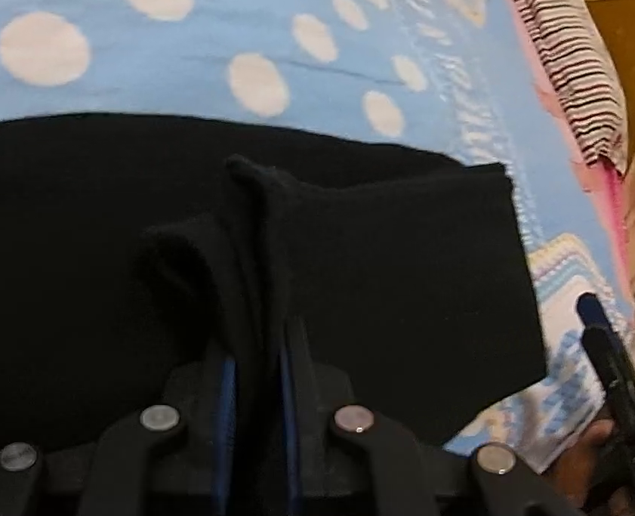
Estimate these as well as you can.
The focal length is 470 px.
> Looking at this photo, would you say point x=540, y=60 is nearer to the camera than point x=619, y=237? (yes/no)
Yes.
> How far back from the lens is point x=220, y=199? Reply in plain English.
Point x=220, y=199 lies at roughly 138 mm from the camera.
> Tell me the distance from the camera to point x=118, y=438. Reply in plain English.
From the lens, point x=118, y=438 is about 68 mm away.
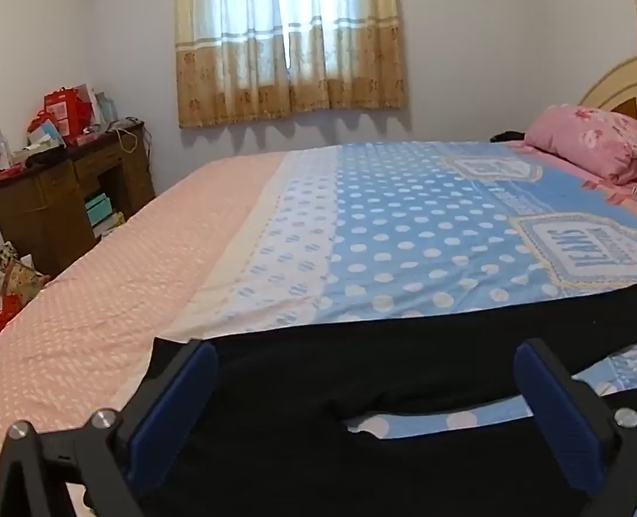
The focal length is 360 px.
> Looking at this photo, would you say point x=432, y=207 is nearer to the camera than point x=181, y=273? (yes/no)
No.
> How far back from the lens is point x=486, y=316? Reply in plain English.
Point x=486, y=316 lies at roughly 442 mm from the camera.
> Tell me the distance from the camera to point x=552, y=108. Reply in plain English.
From the lens, point x=552, y=108 is about 1178 mm away.
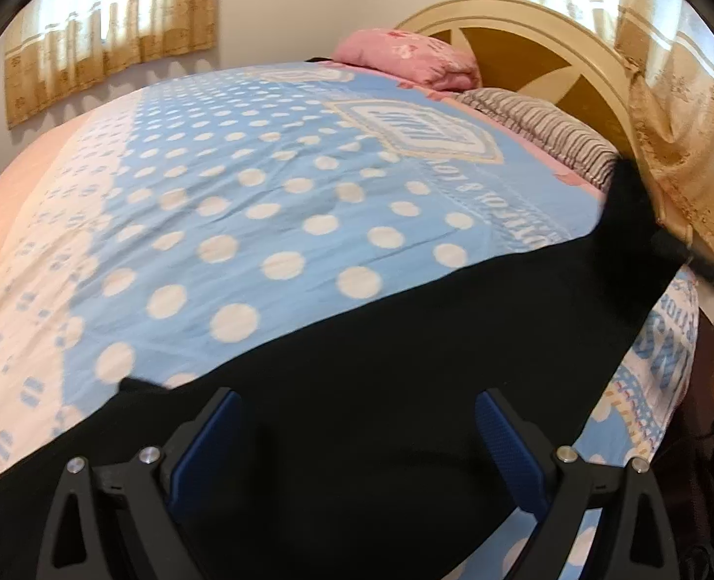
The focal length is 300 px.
> Looking at this photo, would you say point x=497, y=111 is nearer to the camera than point x=349, y=466? (yes/no)
No.
> How far back from the lens is point x=407, y=112? Reply in plain English.
Point x=407, y=112 lies at roughly 568 mm from the camera.
> Tell me the distance from the camera to point x=556, y=323. Reply in plain English.
From the lens, point x=556, y=323 is about 196 mm away.
